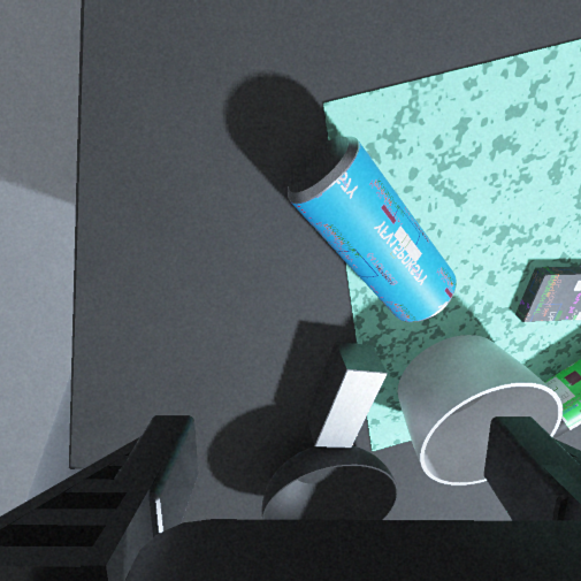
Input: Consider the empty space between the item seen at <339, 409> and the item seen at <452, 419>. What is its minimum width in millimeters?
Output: 37
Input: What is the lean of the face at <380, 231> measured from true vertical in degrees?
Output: 82
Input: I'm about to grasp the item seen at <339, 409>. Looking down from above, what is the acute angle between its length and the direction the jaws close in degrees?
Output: 74
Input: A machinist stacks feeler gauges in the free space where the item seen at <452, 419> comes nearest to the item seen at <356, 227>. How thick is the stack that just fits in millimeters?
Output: 70
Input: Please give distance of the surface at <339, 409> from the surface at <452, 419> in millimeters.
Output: 154
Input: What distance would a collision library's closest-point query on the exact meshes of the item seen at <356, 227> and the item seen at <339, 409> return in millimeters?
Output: 49
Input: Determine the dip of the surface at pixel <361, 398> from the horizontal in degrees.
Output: 0
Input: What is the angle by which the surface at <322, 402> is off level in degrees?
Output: 90
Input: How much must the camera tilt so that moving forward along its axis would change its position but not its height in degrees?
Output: 57
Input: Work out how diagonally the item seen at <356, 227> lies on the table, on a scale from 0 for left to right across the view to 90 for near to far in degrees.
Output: 50
